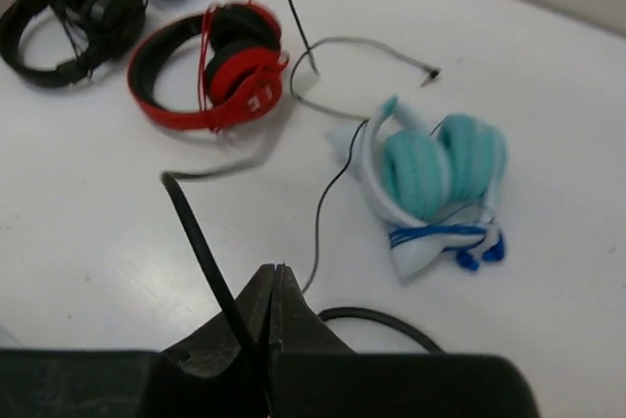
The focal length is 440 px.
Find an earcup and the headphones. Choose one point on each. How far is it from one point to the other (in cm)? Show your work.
Earcup: pixel (235, 21), depth ~ 47.8 cm
Headphones: pixel (94, 1), depth ~ 51.7 cm
Gap in the image plane ~ 17.8 cm
Depth gap = 51.7 - 47.8 = 3.9 cm
Total distance = sqrt(gap in the image plane**2 + depth gap**2) = sqrt(17.8**2 + 3.9**2) = 18.2 cm
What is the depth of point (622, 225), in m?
0.442
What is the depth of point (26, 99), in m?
0.546
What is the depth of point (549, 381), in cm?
38.0
